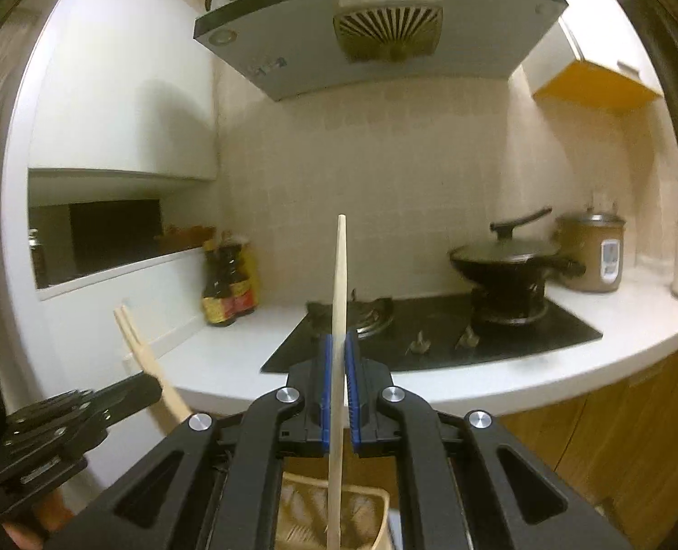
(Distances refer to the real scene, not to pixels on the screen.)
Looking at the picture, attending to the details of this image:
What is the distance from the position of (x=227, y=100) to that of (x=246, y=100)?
0.308 ft

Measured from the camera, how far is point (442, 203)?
83.7 centimetres

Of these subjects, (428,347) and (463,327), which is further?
(463,327)

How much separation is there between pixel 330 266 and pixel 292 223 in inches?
7.75

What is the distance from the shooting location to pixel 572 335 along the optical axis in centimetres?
40.9

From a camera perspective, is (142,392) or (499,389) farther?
(499,389)

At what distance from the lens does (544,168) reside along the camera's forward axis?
2.397ft

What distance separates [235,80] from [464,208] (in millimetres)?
996

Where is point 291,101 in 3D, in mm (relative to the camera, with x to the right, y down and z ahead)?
(-169, -615, 847)

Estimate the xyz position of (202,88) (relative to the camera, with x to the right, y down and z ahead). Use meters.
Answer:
(-0.519, -0.709, 0.793)

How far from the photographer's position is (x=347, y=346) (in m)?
0.110

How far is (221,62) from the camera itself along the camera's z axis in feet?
2.797

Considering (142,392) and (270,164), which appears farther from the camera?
(270,164)

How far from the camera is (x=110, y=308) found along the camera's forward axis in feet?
1.548

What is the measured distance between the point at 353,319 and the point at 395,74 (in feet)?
2.622

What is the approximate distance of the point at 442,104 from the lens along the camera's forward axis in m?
0.760

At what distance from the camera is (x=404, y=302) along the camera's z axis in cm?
79.8

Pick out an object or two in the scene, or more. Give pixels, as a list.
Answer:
- single chopstick (339, 341)
